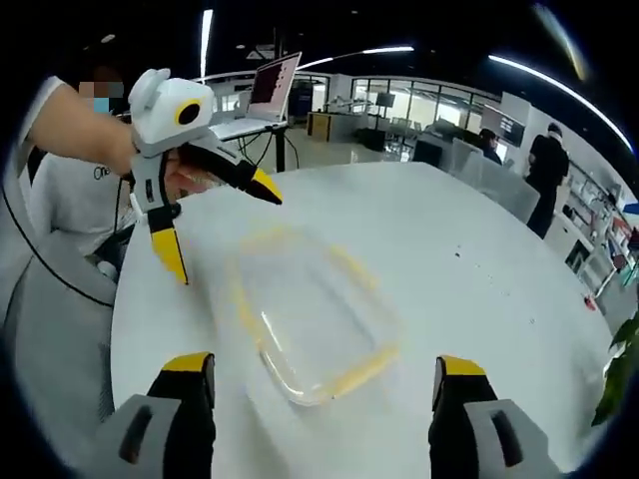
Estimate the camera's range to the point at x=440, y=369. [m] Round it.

0.08 m

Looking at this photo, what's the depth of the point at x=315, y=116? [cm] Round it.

413 cm

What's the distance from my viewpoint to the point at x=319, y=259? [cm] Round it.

31 cm

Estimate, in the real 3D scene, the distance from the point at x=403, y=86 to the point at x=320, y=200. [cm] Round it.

585 cm

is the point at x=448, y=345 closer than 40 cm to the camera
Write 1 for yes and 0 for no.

1

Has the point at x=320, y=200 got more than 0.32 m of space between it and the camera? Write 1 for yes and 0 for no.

1

